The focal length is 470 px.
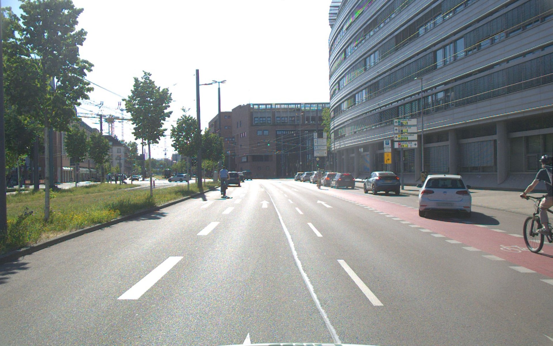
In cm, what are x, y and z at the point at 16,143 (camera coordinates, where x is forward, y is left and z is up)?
(3406, 1936, 184)

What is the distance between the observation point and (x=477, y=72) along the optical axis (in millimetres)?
31980

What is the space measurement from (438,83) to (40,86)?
31.4 meters

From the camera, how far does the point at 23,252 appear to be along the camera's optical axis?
8398mm

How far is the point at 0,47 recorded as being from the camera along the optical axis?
935 cm

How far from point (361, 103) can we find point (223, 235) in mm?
45844

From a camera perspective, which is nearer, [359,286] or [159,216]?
[359,286]

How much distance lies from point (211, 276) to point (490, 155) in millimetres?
29977

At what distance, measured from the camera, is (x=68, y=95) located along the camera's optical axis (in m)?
12.7

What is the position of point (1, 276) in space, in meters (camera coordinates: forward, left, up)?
(6.89, 4.15, -1.50)

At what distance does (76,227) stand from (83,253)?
9.80 ft

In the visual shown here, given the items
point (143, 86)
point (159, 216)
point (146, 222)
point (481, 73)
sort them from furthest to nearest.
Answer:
1. point (481, 73)
2. point (143, 86)
3. point (159, 216)
4. point (146, 222)

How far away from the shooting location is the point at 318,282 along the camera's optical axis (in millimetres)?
6662

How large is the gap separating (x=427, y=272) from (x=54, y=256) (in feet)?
21.4

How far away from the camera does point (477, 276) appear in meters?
6.99

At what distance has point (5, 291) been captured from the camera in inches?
239

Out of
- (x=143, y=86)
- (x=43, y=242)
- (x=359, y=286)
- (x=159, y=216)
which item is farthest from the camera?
(x=143, y=86)

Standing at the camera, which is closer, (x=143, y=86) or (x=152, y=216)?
(x=152, y=216)

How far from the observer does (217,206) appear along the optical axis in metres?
20.7

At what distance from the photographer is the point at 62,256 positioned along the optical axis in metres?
8.60

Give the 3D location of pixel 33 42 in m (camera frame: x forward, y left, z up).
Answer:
(11.34, 6.04, 2.95)

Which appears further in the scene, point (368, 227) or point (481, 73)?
point (481, 73)

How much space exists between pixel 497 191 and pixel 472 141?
810cm
